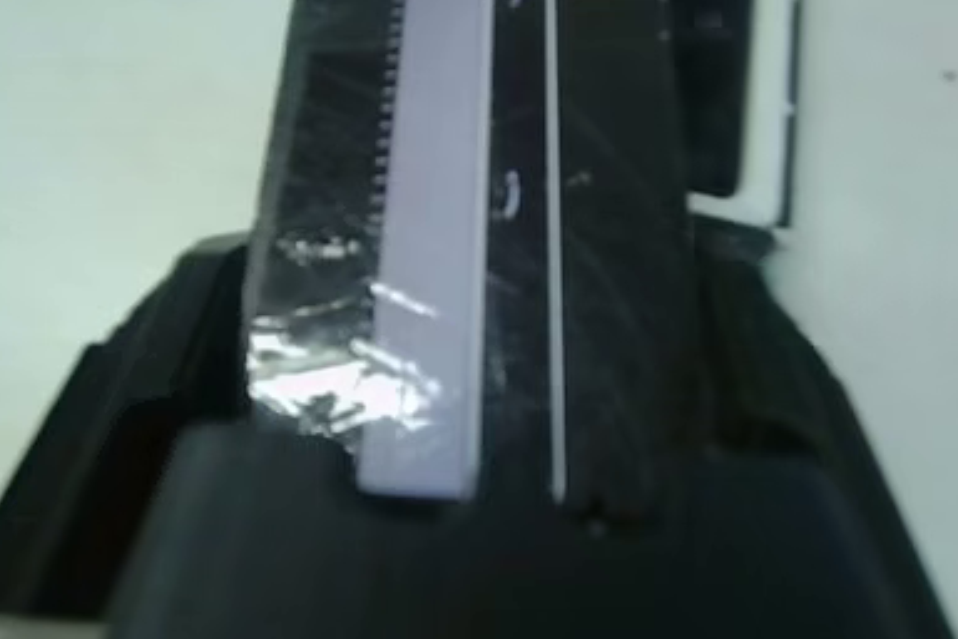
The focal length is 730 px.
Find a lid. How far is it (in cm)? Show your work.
Pixel: (474, 242)
Opposite edges: (266, 202), (686, 207)
Size in pixels = sqrt((686 - 266)^2 + (207 - 202)^2) = 420 px
Real size: about 5.2 cm
Distance = focal length * real size / size in pixels = 730 * 5.2 / 420 = 9.0 cm
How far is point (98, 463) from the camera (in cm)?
7.1
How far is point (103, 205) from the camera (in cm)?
16.5
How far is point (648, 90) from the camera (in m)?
0.098
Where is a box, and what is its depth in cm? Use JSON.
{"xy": [722, 21], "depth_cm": 16.2}
